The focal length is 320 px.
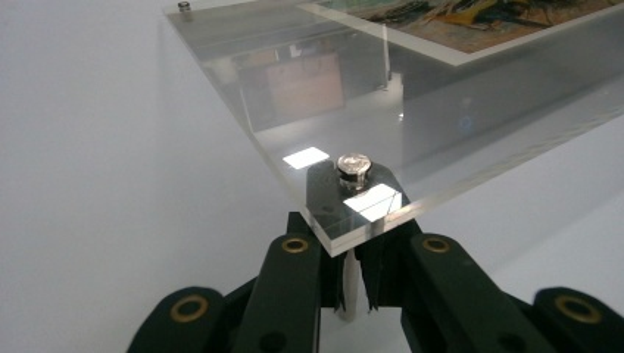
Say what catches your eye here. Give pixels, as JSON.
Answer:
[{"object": "metal stud", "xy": [353, 165]}]

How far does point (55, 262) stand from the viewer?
0.12 meters

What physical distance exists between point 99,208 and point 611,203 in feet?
0.77

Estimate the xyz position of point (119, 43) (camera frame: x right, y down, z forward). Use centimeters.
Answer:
(-12.8, -8.9, 21.2)

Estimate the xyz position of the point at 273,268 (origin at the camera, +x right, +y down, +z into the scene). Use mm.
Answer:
(-8, 19, 65)

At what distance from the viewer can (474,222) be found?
0.14 meters

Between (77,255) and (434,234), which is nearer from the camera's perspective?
(434,234)

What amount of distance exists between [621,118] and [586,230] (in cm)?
9.9

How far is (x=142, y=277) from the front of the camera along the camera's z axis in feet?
0.39

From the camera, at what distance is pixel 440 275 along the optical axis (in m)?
0.06

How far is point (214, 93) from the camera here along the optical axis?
185 millimetres

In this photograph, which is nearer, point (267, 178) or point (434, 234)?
point (434, 234)

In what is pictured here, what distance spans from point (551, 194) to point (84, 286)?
0.671 ft

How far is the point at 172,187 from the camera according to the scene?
144 millimetres

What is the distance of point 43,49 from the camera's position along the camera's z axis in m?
0.20

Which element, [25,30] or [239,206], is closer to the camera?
[239,206]

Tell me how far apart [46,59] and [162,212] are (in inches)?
5.82

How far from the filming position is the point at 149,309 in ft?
0.37
